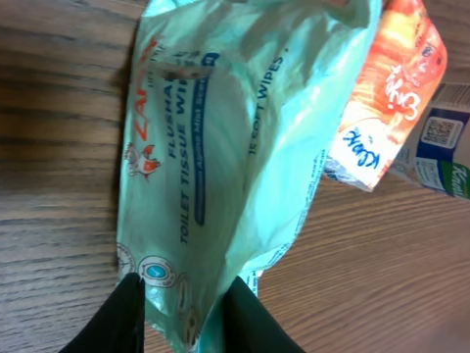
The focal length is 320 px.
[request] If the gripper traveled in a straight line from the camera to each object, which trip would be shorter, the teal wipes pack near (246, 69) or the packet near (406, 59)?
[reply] the teal wipes pack
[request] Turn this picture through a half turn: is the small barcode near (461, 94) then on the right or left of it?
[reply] left
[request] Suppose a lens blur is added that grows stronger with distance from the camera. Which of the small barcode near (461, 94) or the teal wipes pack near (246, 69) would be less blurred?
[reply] the teal wipes pack
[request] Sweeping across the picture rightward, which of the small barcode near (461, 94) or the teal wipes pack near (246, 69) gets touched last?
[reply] the small barcode
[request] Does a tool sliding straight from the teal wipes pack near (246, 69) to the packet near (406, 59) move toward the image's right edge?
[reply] yes
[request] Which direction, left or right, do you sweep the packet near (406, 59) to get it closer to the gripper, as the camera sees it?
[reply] left
